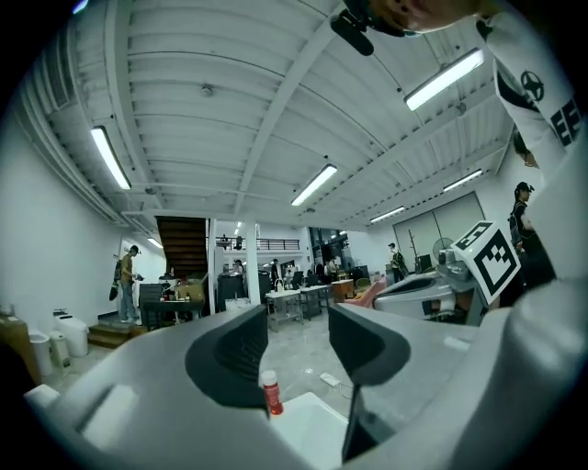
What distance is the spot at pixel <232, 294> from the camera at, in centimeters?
About 268.6 cm
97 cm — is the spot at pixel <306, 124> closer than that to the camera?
Nope
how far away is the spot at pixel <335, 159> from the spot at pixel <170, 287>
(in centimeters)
About 407.5 cm
